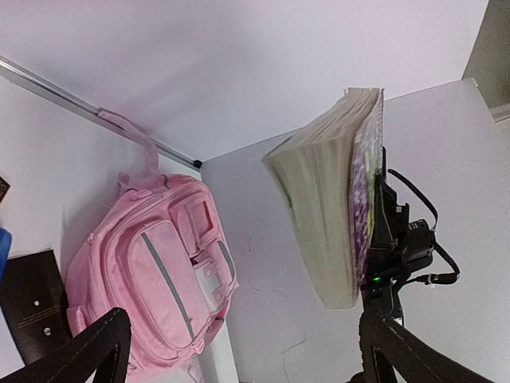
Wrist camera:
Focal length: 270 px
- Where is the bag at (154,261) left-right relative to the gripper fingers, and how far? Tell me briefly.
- I'd say 14.9 cm left.
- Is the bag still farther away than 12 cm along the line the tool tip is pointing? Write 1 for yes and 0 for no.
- 1
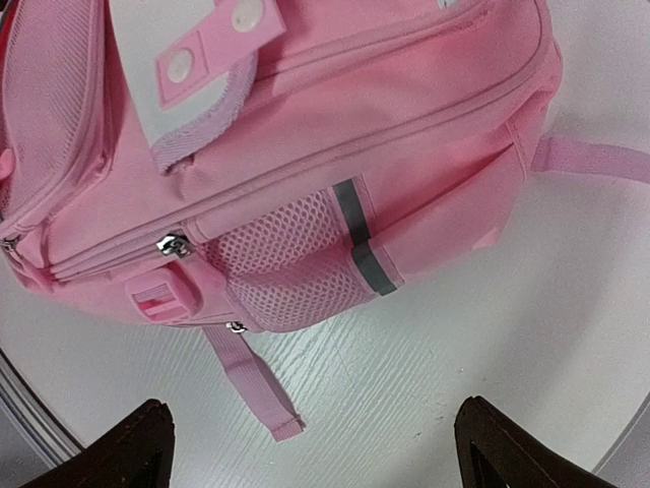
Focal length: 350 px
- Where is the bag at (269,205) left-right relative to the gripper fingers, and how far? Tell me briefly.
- I'd say 2.2 cm left.
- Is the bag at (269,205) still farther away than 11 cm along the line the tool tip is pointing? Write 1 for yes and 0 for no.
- 0
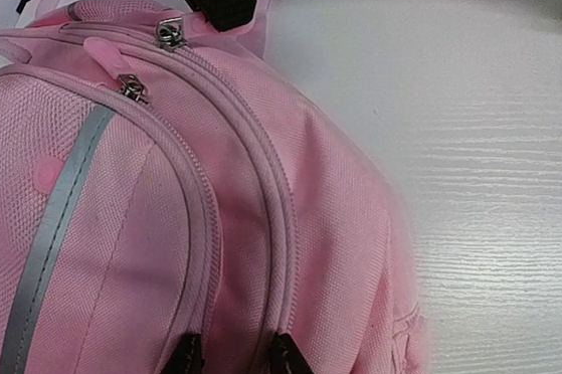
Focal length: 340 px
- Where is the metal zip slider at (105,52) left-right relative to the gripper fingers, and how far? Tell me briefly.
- I'd say 5.3 cm left.
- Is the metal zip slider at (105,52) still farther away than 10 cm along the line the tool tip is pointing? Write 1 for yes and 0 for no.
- 0
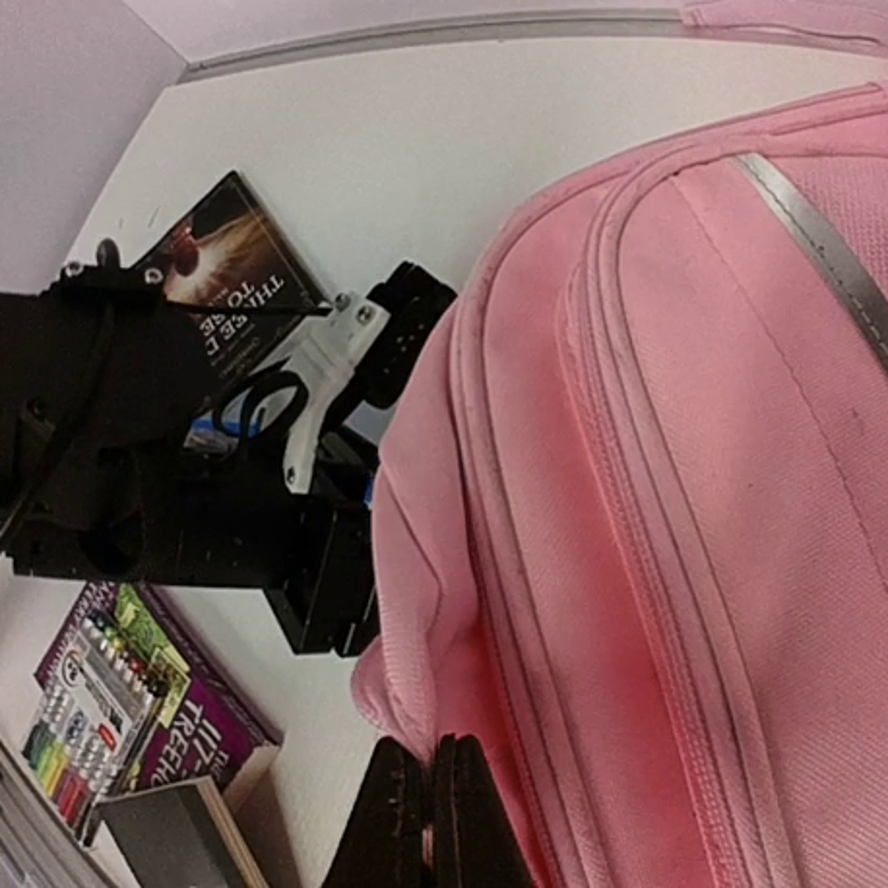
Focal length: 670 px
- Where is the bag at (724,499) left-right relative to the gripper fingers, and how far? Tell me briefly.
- I'd say 7.2 cm right.
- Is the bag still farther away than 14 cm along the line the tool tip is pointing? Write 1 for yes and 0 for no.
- 0
